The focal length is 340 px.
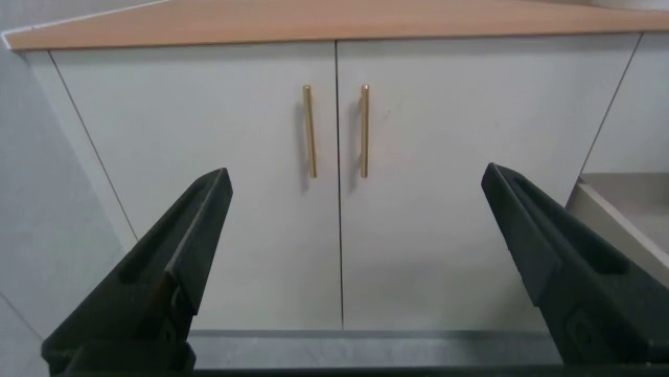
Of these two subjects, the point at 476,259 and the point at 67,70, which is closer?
the point at 67,70

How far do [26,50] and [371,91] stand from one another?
48.2 cm

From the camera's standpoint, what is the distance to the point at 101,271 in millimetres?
620

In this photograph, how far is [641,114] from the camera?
508 millimetres

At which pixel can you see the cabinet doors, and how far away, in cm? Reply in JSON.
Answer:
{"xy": [335, 209], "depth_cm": 61.5}

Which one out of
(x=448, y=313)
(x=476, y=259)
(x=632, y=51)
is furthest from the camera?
(x=448, y=313)

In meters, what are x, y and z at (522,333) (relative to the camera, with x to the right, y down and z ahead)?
(0.488, 0.369, 0.884)

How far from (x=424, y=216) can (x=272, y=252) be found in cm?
30.4

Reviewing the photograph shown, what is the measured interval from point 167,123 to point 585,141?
0.654m

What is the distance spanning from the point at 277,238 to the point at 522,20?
0.516 metres

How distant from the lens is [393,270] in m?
0.704

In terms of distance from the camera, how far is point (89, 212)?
0.587 metres

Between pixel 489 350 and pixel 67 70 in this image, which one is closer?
pixel 67 70

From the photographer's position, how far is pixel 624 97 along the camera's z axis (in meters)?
0.492

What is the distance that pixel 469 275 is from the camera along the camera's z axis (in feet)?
2.338

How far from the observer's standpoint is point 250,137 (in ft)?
1.750

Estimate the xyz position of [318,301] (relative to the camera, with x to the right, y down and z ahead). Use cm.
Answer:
(-3.8, 24.4, 76.5)

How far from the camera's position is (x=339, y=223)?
0.634 m
